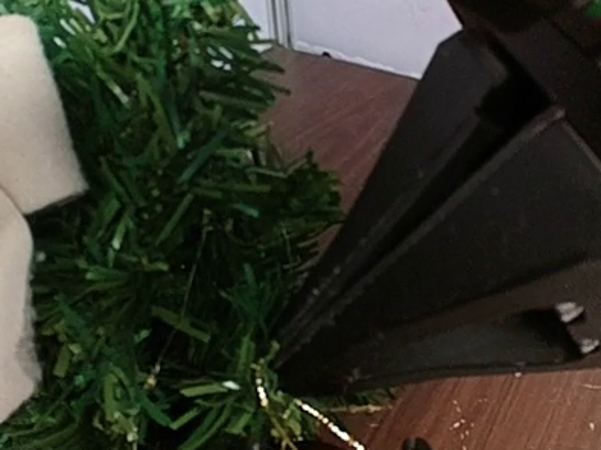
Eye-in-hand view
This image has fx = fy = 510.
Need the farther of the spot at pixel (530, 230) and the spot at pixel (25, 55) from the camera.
spot at pixel (25, 55)
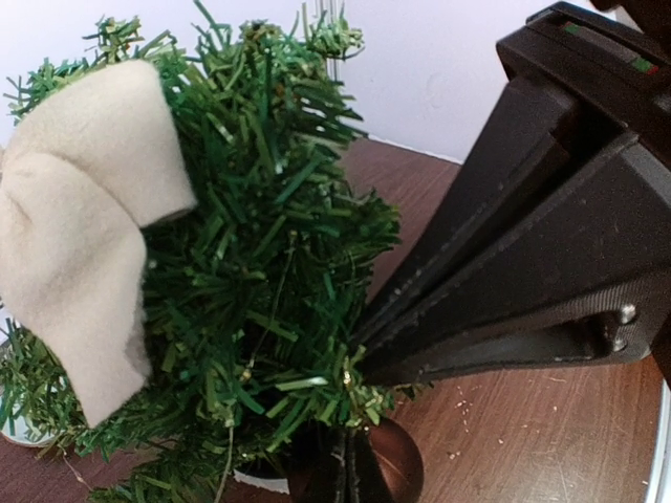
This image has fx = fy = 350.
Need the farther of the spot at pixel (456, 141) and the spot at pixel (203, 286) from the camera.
spot at pixel (456, 141)
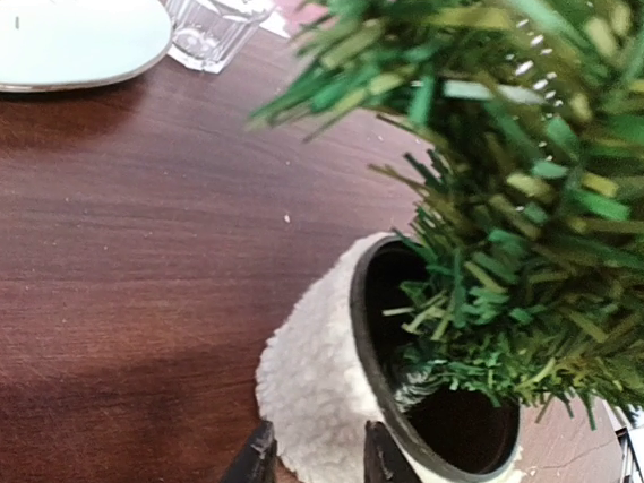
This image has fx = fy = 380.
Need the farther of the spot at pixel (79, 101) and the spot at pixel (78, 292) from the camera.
spot at pixel (79, 101)
